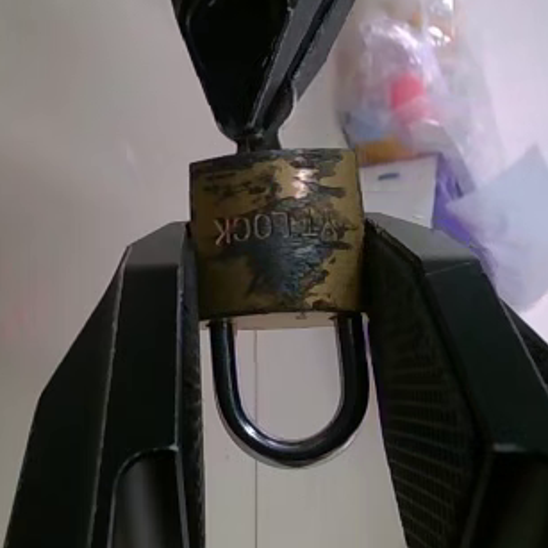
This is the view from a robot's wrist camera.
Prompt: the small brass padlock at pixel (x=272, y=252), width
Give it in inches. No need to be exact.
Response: approximately 1 inch

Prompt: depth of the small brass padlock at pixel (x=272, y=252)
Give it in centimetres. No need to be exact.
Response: approximately 9 centimetres

